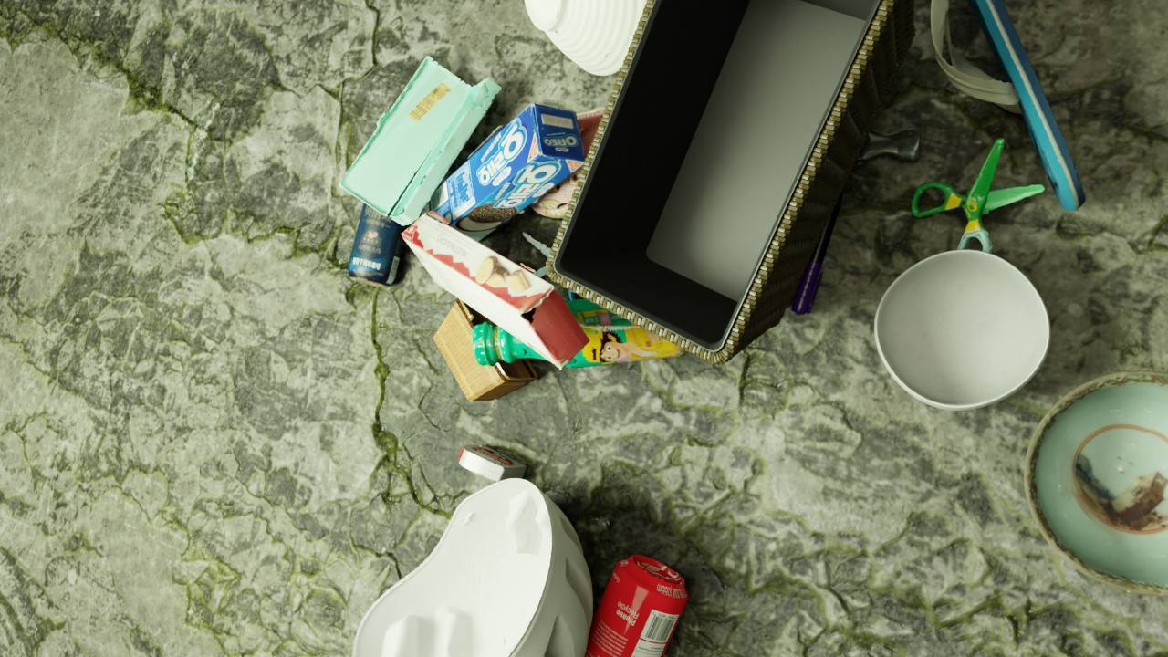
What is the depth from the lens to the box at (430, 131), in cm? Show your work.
Edges: (490, 77), (396, 222)
True span across the view: about 19.4 cm
Apparent span = sqrt((490 - 396)^2 + (222 - 77)^2) = 173 px
Focal length: about 840 px
Depth = focal length * true span / apparent span = 840 * 19.4 / 173 = 94.2 cm
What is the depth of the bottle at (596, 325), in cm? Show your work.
Edges: (472, 351), (683, 351)
True span across the view: about 20.9 cm
Apparent span = 683 - 472 = 211 px
Depth = focal length * true span / apparent span = 840 * 20.9 / 211 = 83.2 cm
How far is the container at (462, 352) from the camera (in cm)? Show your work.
Edges: (452, 305), (536, 379)
True span across the view: about 12.2 cm
Apparent span = sqrt((536 - 452)^2 + (379 - 305)^2) = 112 px
Depth = focal length * true span / apparent span = 840 * 12.2 / 112 = 91.5 cm
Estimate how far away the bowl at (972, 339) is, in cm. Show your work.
Edges: (873, 329), (1049, 329)
True span across the view: about 15.1 cm
Apparent span = 1049 - 873 = 176 px
Depth = focal length * true span / apparent span = 840 * 15.1 / 176 = 72.1 cm
